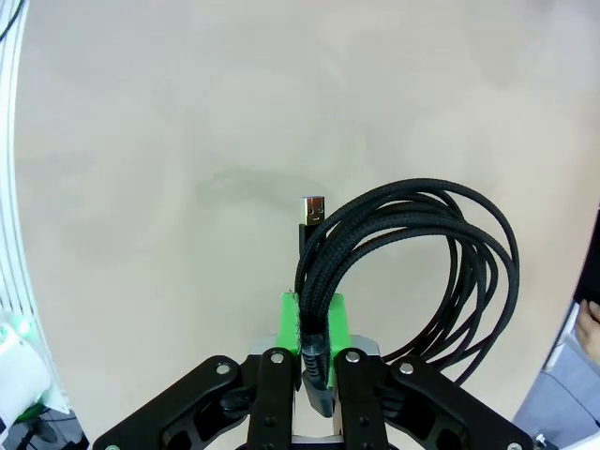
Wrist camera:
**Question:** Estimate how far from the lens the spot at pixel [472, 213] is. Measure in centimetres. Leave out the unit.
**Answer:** 26

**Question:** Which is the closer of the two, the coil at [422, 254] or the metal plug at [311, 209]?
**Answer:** metal plug

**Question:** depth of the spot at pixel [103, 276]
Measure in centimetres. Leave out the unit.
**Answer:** 27

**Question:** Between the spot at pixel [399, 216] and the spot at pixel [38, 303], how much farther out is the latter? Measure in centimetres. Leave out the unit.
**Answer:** 15

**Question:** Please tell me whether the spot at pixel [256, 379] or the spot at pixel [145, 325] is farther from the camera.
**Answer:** spot at pixel [145, 325]

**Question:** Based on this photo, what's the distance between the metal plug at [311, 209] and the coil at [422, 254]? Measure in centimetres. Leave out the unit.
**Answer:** 16

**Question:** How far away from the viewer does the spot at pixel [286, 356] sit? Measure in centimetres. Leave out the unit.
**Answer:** 10

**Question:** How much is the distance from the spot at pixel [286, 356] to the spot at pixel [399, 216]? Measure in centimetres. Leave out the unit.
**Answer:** 7

